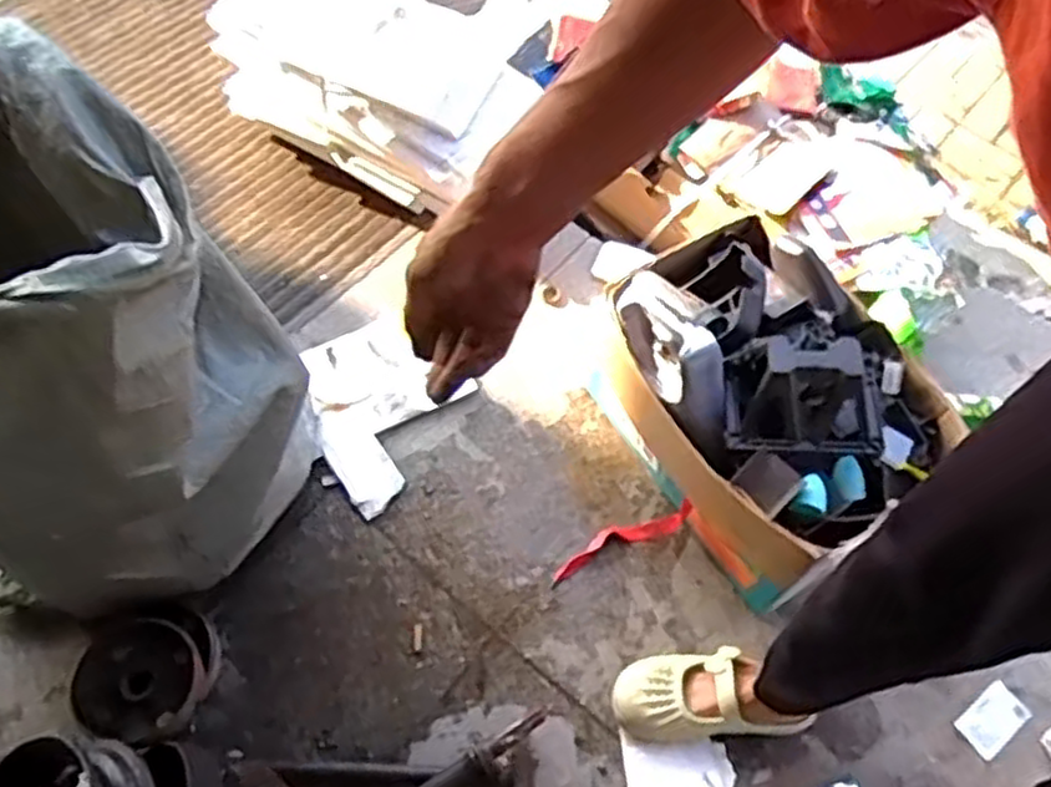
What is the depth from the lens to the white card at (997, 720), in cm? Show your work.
Edges: (1017, 697), (970, 745)
True span parallel to the image plane ≈ 8.4 cm
Span in the image = √((1017 − 970)² + (745 − 697)²) = 67 px
Focal length ≈ 860 px
Depth = focal length × true span ÷ span in the image = 860 × 8.4 ÷ 67 = 107.8 cm
